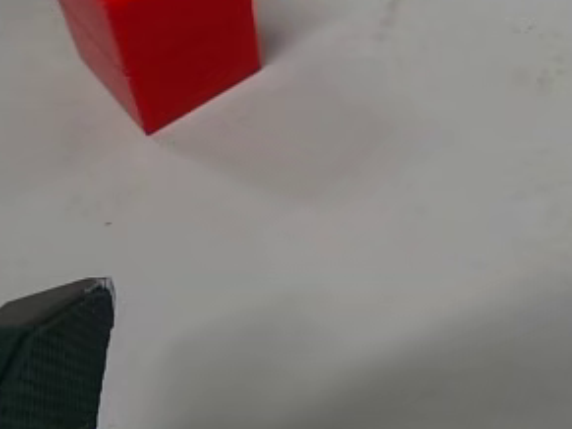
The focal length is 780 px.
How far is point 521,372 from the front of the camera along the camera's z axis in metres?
0.12

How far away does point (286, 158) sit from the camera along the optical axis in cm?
15.3

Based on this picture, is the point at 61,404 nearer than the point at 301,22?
Yes

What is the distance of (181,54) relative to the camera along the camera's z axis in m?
0.15

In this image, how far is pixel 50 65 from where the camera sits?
16.9cm

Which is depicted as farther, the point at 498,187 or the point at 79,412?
the point at 498,187

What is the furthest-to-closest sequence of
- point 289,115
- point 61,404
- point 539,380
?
1. point 289,115
2. point 539,380
3. point 61,404

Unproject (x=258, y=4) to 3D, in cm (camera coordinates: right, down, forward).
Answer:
(-0.6, -4.7, 17.6)

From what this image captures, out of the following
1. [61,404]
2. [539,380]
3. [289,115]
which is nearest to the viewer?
[61,404]

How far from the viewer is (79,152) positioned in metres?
0.16

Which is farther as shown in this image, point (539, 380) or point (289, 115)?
point (289, 115)

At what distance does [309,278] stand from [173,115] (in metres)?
0.05

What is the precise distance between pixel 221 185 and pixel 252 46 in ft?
0.10

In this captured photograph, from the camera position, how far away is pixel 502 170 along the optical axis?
14.8 centimetres

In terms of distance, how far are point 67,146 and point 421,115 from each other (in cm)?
7.1

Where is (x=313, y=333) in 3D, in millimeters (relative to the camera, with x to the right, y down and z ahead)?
(5, 20, 130)

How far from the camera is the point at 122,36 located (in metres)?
0.14

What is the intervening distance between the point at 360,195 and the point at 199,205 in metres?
0.03

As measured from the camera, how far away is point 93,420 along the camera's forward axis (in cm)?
9.1

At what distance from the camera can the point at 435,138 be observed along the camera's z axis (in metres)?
0.15

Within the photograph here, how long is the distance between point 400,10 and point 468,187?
49 millimetres

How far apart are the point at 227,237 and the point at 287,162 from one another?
0.02 metres

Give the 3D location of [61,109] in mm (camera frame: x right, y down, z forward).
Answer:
(-46, -22, 162)
